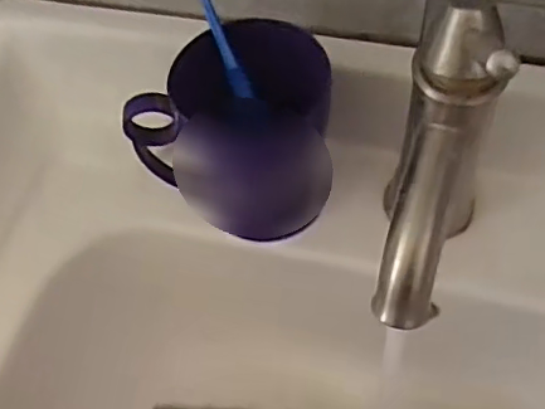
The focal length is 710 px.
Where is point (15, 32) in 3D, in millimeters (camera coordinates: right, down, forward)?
(-188, -126, 512)

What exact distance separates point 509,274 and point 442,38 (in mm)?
189

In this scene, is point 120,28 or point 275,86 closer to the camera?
point 275,86

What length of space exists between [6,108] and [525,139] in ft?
1.19

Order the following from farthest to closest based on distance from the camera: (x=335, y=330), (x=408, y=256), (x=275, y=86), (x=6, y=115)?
(x=335, y=330), (x=6, y=115), (x=275, y=86), (x=408, y=256)

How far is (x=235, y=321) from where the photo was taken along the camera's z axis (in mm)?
546

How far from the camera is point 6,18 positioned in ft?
1.69

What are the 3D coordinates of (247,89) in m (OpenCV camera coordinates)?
(-0.015, -0.069, 0.430)

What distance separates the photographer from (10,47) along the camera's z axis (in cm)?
51.2

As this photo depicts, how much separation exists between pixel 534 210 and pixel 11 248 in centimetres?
35.5

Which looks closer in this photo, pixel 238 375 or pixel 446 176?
pixel 446 176

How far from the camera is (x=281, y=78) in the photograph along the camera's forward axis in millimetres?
425

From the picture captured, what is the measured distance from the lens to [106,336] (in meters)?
0.50

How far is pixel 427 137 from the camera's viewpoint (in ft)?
1.24

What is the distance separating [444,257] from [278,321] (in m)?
0.15

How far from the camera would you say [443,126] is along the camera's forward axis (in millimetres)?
377

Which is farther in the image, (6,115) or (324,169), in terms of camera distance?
(6,115)

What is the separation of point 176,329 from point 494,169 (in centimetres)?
25.3

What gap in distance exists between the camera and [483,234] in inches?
18.56

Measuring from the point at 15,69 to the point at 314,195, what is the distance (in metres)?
0.24

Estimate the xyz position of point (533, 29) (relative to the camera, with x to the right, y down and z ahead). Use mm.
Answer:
(150, -101, 416)

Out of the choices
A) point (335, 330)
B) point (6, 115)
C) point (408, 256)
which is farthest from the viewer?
point (335, 330)

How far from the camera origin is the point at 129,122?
41.3 cm
